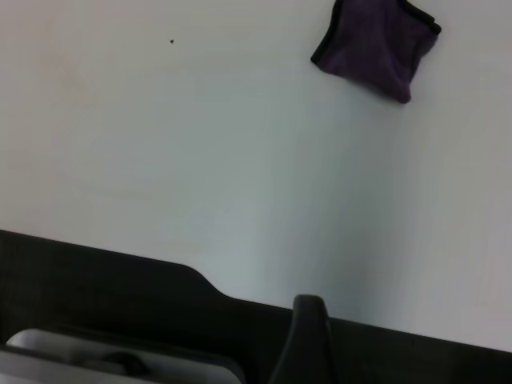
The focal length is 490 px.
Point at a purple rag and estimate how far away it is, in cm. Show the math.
Pixel: (374, 46)
Opposite edges: (330, 21), (420, 59)
Size in the image = sqrt((420 - 330)^2 + (59 - 21)^2) = 98 px
Actual size ≈ 10.6 cm
Distance = focal length * actual size / size in the image = 490 * 10.6 / 98 = 53.0 cm
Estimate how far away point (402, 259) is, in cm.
53.2
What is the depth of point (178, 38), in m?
0.55
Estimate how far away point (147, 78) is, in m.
0.55
